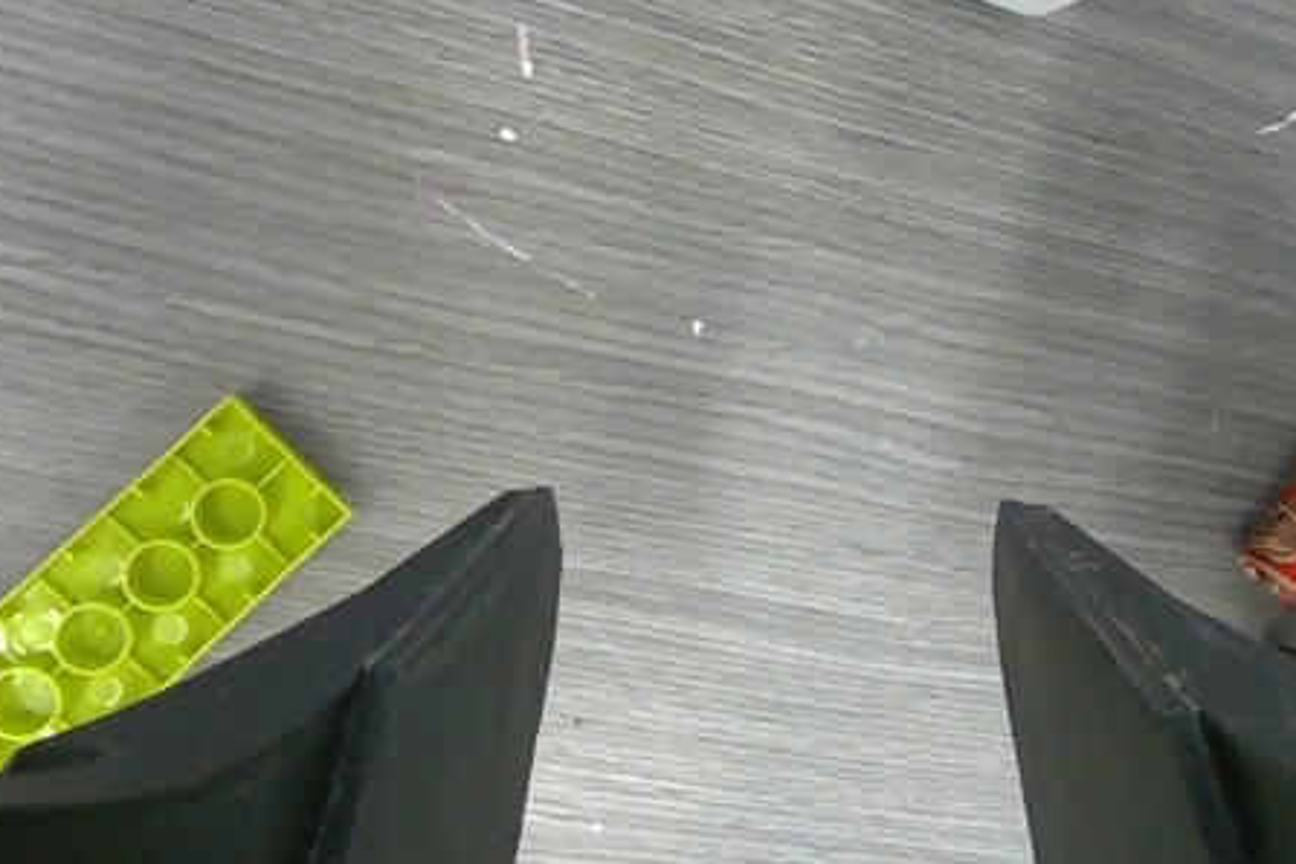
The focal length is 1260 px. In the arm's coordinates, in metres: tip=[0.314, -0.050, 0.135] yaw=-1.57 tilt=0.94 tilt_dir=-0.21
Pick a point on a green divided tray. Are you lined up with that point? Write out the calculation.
Green divided tray: pixel (189, 549)
Where the gripper would land, going straight down: (616, 471)
Gap right in the image ≈ -0.081 m
Gap up in the image ≈ -0.013 m
Image right, in the arm's axes = (cos(yaw), sin(yaw)) = (cos(-1.57), sin(-1.57)) = (0.001, -1.000)
Image up, in the arm's axes = (-sin(yaw), cos(yaw)) = (1.000, 0.001)
Move = gap right · image right + gap up · image up = -0.081 · (0.001, -1.000) + (-0.013) · (1.000, 0.001) = (-0.013, 0.081) m
Target = tip + move = (0.314, -0.050) + (-0.013, 0.081) = (0.301, 0.031) m
Distance to move = √((-0.013)² + 0.081²) = 0.082 m
Lined up (within 0.02 m)? 0.082 ≥ 0.02, so no
